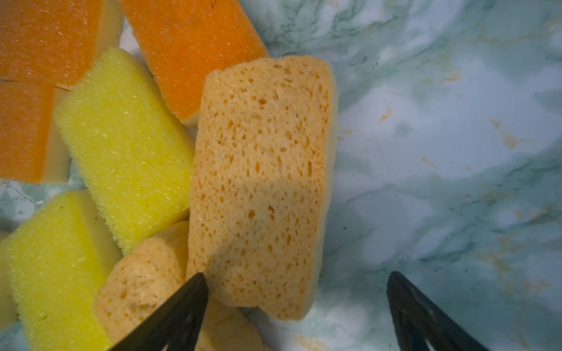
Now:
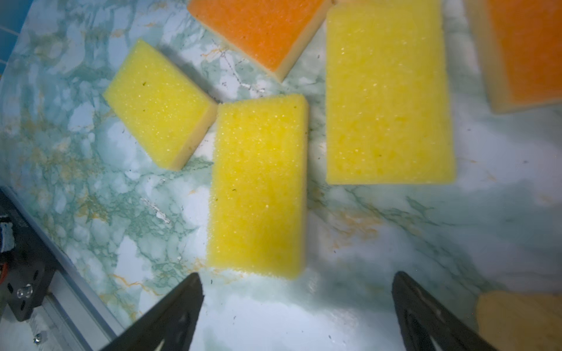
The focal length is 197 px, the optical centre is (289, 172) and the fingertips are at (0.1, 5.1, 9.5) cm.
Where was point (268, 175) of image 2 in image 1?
[66, 283]
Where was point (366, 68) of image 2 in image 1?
[108, 142]
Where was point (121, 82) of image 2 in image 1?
out of view
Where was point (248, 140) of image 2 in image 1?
[39, 261]
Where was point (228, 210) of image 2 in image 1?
[48, 341]
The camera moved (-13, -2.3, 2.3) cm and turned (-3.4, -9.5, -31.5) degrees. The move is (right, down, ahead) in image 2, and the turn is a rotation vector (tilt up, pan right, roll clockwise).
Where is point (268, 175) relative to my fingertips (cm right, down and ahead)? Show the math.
Same point in image 1: (66, 283)
Lens distortion: small
With the camera's turn undone = (66, 283) rotated by (3.4, 9.5, 31.5) degrees = (114, 151)
Disparity in x = 114 - 268 = -154 px
Pixels from centre = 114 - 289 = -175 px
Depth = (focal length * move right - pixels from centre * move ahead) / disparity = (197 * (-13) - (-175) * 2.3) / (-154) = (-2561 - (-402.5)) / (-154) = -2158.5 / (-154) = 14.0 cm
Right of the camera = (x - centre x) * depth / focal length = (268 - 289) * 14.0 / 197 = -1.5 cm
Down from the camera = (y - centre y) * depth / focal length = (175 - 172) * 14.0 / 197 = 0.2 cm
From the fingertips = (right, down, depth) - fingertips = (-1.5, 0.2, 14.0) - (0.1, 5.1, 9.5) = (-1.6, -4.9, 4.5) cm
Is that point where the fingertips would close? no
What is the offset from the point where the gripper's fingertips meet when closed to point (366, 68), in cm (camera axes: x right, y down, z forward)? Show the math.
Same point in image 1: (108, 142)
Lens distortion: small
With the camera's turn undone = (108, 142) rotated by (3.4, 9.5, 31.5) degrees = (196, 60)
Disparity in x = 196 - 366 = -170 px
Pixels from centre = 196 - 289 = -93 px
Depth = (focal length * move right - pixels from centre * move ahead) / disparity = (197 * (-13) - (-93) * 2.3) / (-170) = (-2561 - (-213.9)) / (-170) = -2347.1 / (-170) = 13.8 cm
Right of the camera ≈ 5.4 cm
Down from the camera ≈ -6.8 cm
From the fingertips = (right, down, depth) - fingertips = (5.4, -6.8, 13.8) - (0.1, 5.1, 9.5) = (5.3, -11.9, 4.3) cm
Is that point where the fingertips would close? no
